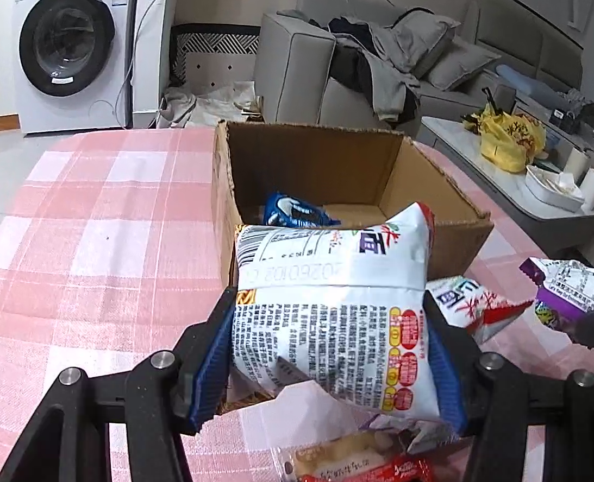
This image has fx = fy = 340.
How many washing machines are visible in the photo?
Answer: One washing machine is visible.
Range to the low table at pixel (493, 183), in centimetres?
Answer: Approximately 100.7cm.
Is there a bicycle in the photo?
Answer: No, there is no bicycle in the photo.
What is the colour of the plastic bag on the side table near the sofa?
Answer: The plastic bag is yellow.
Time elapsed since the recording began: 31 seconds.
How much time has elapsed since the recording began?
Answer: 31 seconds.
